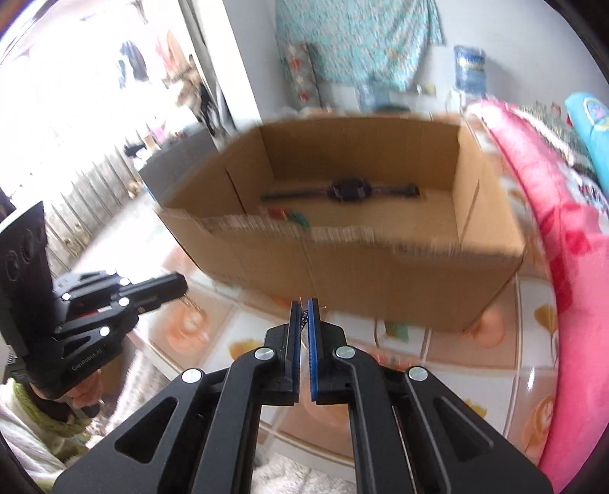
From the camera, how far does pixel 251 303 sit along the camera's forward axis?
0.750 feet

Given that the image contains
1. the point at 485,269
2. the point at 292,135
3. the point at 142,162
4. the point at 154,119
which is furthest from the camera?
the point at 154,119

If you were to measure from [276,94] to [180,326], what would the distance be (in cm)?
193.4

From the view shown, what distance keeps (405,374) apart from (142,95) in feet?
9.351

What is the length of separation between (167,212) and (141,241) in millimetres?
1486

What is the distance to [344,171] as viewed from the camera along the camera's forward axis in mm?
333

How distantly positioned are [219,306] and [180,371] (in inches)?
3.27

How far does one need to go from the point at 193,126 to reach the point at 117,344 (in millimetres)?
1646

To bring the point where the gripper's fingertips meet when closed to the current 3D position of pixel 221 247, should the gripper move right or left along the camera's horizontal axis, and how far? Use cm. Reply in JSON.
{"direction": "left", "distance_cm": 6.7}

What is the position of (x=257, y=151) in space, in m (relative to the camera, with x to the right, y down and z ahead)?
(-0.065, -0.148, 0.319)

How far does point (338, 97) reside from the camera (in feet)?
5.520

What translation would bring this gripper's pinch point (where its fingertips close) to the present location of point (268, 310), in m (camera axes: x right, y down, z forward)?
(-0.032, 0.020, 0.091)

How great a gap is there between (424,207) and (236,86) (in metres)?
1.732

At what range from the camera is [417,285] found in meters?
0.131

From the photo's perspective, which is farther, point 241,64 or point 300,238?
point 241,64

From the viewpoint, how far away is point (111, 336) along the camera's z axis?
0.088m

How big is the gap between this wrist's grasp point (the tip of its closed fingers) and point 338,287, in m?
0.044

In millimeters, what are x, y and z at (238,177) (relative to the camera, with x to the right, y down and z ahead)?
(-85, -100, 297)

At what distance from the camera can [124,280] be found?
130 mm

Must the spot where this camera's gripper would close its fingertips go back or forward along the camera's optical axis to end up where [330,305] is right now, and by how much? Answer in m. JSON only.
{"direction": "forward", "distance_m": 0.064}

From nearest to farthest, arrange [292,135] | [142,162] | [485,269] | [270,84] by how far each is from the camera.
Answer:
[485,269] → [292,135] → [142,162] → [270,84]

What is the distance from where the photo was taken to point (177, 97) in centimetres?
139.4

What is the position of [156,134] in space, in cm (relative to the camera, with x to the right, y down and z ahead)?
(-104.0, -84.4, 129.2)

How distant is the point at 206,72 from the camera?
130.6 cm

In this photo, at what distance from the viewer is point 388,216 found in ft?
0.864

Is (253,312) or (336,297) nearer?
(336,297)

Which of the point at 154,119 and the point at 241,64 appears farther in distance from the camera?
the point at 154,119
